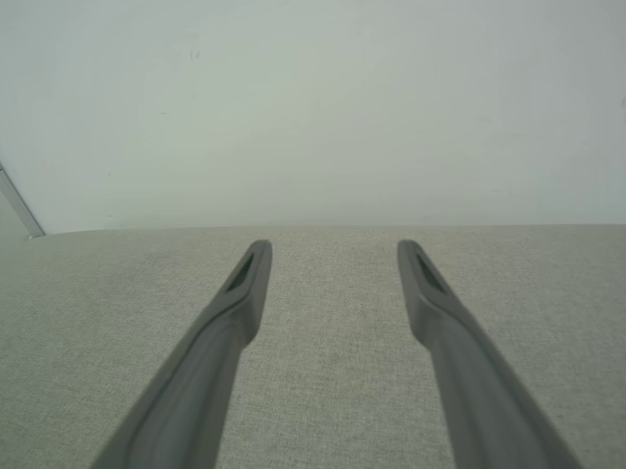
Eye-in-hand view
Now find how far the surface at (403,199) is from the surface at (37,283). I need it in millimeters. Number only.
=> 587
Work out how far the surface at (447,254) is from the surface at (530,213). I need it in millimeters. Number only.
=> 332
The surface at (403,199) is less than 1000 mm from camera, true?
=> yep
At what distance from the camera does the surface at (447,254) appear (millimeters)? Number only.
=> 356
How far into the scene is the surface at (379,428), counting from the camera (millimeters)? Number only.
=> 202
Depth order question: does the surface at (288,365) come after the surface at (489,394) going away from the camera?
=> yep
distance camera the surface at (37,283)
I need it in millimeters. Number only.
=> 434
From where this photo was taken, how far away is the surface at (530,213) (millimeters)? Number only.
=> 565
